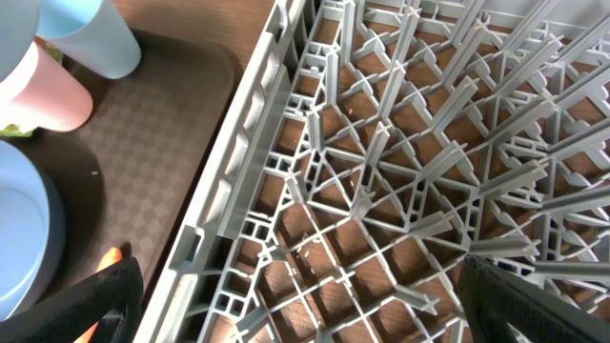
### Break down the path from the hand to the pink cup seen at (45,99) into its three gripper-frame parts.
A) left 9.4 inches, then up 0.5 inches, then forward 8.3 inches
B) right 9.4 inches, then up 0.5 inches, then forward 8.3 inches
A

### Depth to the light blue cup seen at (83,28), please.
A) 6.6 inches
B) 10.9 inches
B

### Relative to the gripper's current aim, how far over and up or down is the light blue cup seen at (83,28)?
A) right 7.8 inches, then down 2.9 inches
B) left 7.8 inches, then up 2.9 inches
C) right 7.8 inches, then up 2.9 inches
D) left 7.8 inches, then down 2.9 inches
B

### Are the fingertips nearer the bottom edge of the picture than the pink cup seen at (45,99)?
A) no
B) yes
B

